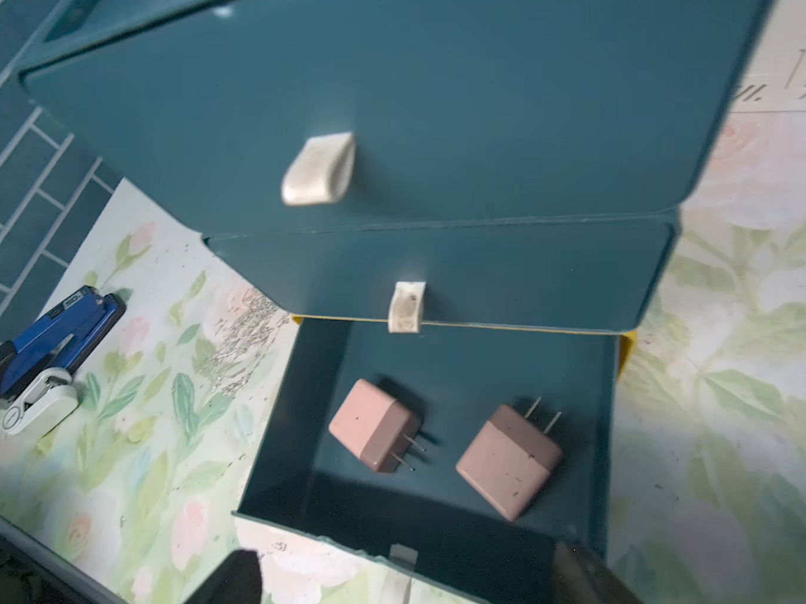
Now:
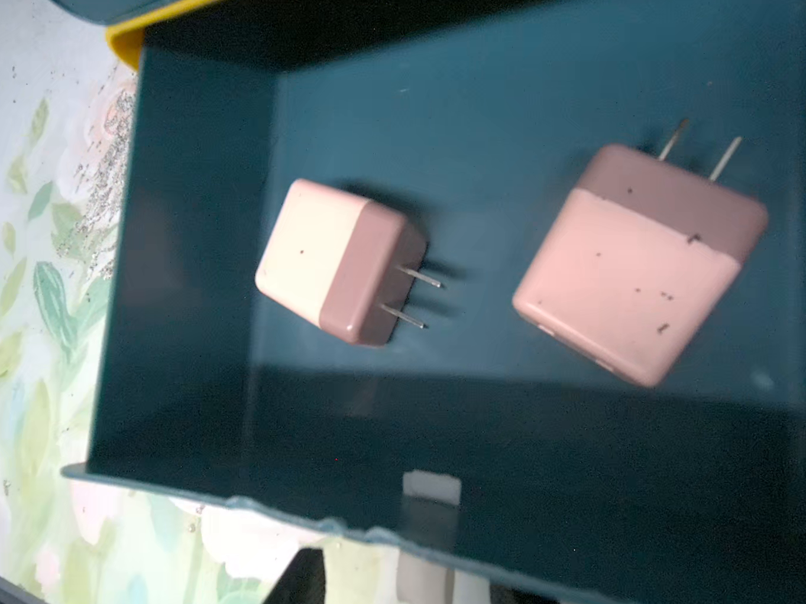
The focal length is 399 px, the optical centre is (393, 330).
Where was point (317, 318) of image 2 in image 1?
[359, 454]
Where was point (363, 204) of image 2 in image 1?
[392, 401]
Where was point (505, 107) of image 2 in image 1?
[469, 361]
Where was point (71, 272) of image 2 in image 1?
[201, 385]
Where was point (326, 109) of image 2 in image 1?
[379, 336]
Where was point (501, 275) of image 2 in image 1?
[456, 448]
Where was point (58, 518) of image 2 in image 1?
[158, 549]
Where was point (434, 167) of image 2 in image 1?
[431, 382]
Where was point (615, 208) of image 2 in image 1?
[501, 434]
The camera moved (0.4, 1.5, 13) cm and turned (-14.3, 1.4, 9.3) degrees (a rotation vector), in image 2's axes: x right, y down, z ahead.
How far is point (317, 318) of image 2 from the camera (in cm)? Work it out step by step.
In image 1: (359, 454)
Lens distortion: small, but non-square pixels can throw off triangulation
Depth ≈ 12.3 cm
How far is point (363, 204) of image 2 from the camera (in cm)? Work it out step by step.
In image 1: (392, 401)
Lens distortion: small, but non-square pixels can throw off triangulation
Depth ≈ 12.0 cm
